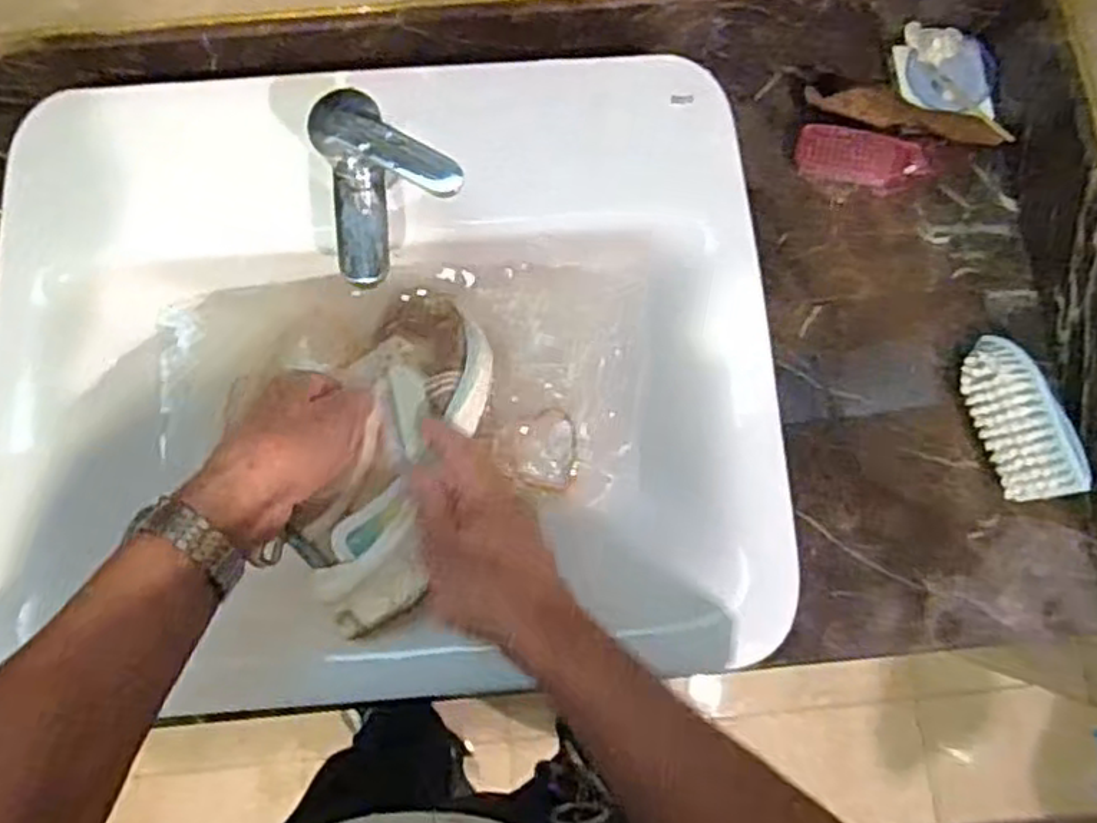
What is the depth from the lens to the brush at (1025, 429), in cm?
68.7
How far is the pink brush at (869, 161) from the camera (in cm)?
74.6
